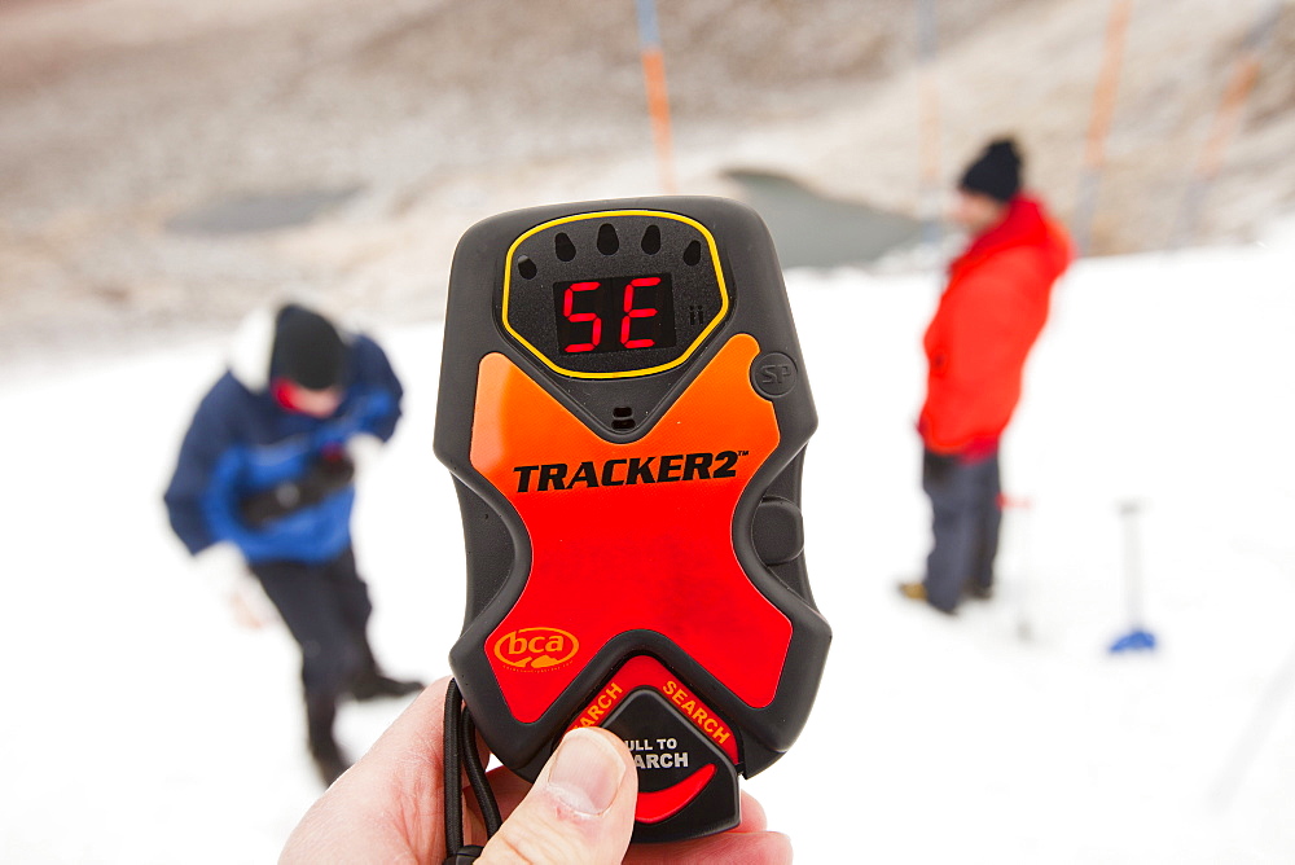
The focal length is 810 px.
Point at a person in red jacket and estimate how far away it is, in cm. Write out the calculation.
Location: (982, 368)
Endpoints: (943, 609), (1013, 143)
Size in pixels = sqrt((1013 - 943)^2 + (609 - 143)^2) = 471 px
Physical size ≈ 163.4 cm
Depth = focal length * physical size / size in pixels = 810 * 163.4 / 471 = 281.0 cm
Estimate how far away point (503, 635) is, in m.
1.455
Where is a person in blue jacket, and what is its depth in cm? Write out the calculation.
Location: (293, 495)
Endpoints: (273, 312), (328, 782)
Size in pixels = sqrt((328 - 273)^2 + (782 - 312)^2) = 473 px
Physical size ≈ 153.5 cm
Depth = focal length * physical size / size in pixels = 810 * 153.5 / 473 = 262.9 cm
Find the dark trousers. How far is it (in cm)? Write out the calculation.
Location: (961, 525)
Endpoints: (952, 610), (965, 462)
Size in pixels = sqrt((965 - 952)^2 + (610 - 462)^2) = 149 px
Physical size ≈ 60.2 cm
Depth = focal length * physical size / size in pixels = 810 * 60.2 / 149 = 327.3 cm
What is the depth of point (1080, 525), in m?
3.935
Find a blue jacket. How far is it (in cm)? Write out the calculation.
Location: (273, 457)
Endpoints: (175, 532), (393, 374)
Size in pixels = sqrt((393 - 175)^2 + (532 - 374)^2) = 269 px
Physical size ≈ 85.2 cm
Depth = focal length * physical size / size in pixels = 810 * 85.2 / 269 = 256.6 cm
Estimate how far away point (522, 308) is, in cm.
145.8
